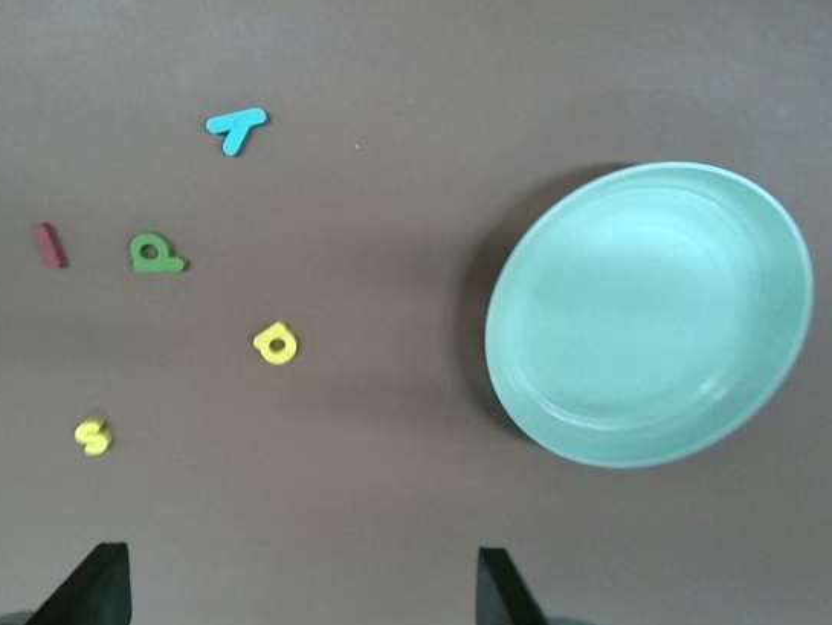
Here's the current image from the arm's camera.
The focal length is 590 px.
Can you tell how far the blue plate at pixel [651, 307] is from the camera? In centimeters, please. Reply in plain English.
In this image, the depth of the blue plate at pixel [651, 307] is roughly 38.1 cm.
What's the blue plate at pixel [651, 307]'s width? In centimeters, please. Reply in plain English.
To fit around the blue plate at pixel [651, 307], the fingers should spread 19.7 cm.
